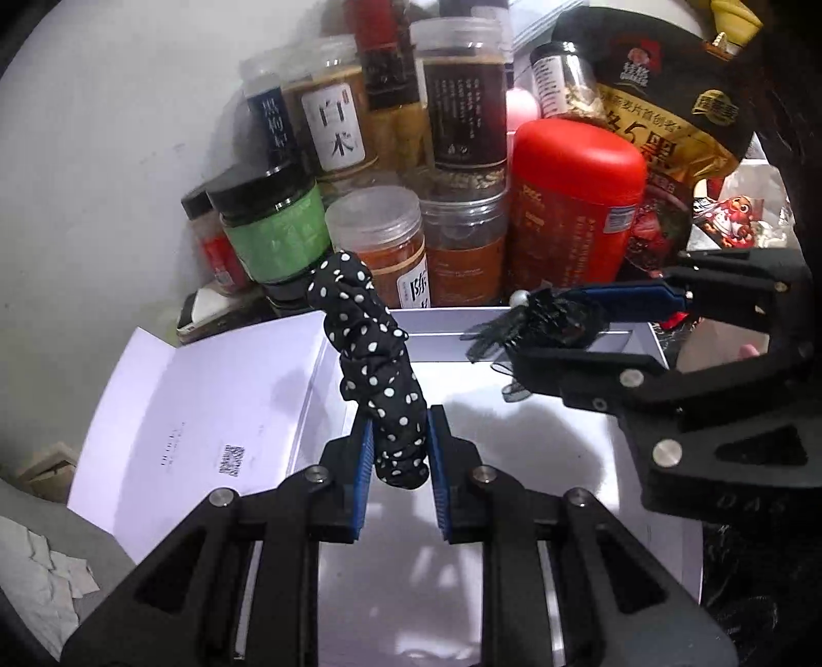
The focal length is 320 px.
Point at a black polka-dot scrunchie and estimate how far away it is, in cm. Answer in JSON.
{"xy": [378, 376], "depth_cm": 10.7}
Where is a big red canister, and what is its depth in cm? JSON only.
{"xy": [578, 179], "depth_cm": 15.0}
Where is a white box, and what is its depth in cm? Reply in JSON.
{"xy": [400, 596], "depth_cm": 13.7}
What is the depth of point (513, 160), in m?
0.184
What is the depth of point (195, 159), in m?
0.225
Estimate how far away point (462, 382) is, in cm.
22.6
